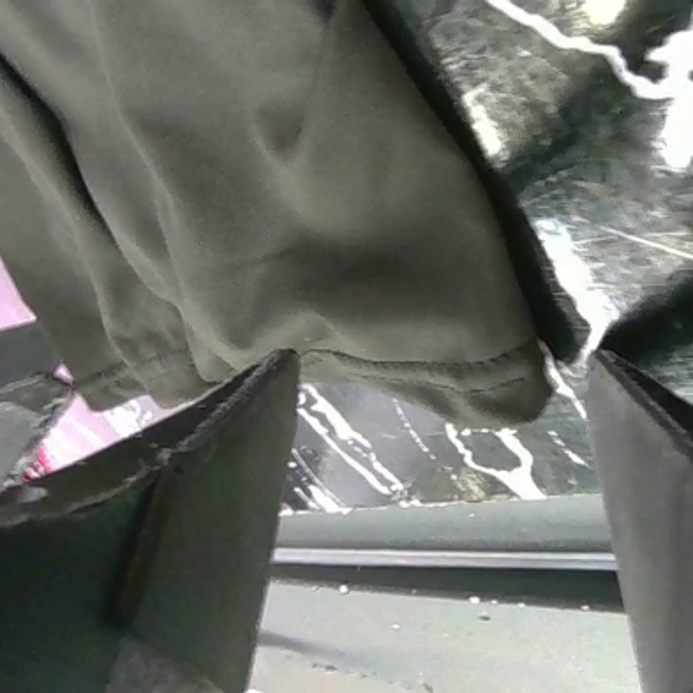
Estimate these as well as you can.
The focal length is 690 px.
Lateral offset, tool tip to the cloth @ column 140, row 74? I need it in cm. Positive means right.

-6.7

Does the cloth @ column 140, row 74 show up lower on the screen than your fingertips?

no

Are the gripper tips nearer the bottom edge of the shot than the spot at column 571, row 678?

no

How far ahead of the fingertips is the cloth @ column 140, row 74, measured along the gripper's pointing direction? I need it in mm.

54

